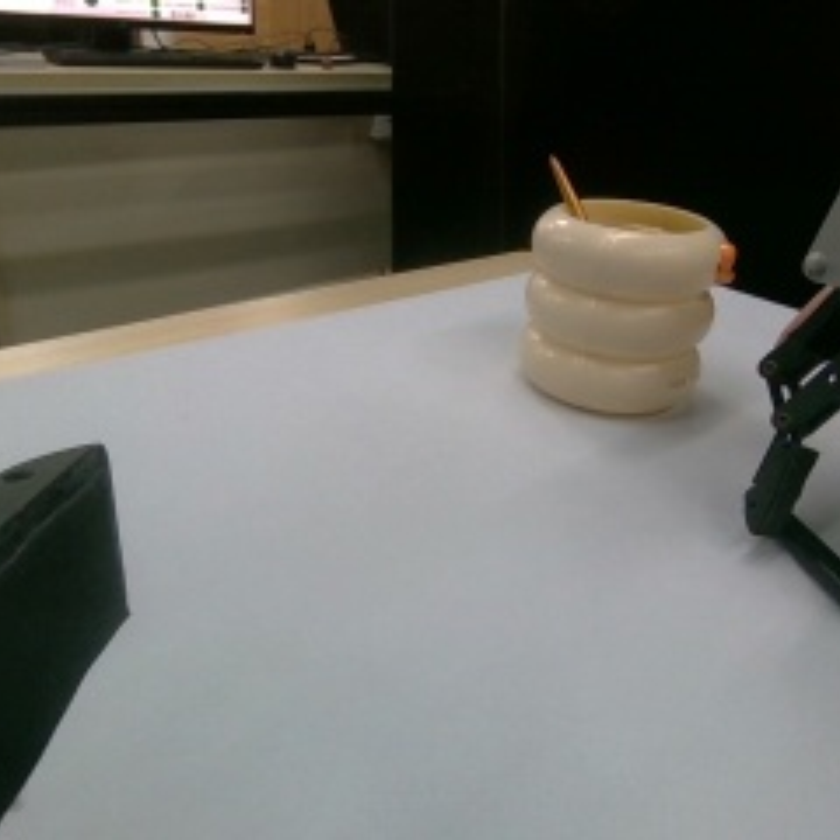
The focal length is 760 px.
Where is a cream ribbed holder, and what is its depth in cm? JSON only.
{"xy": [621, 306], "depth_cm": 38.2}
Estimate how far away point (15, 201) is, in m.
1.373
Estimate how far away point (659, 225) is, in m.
0.427
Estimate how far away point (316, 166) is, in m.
1.786
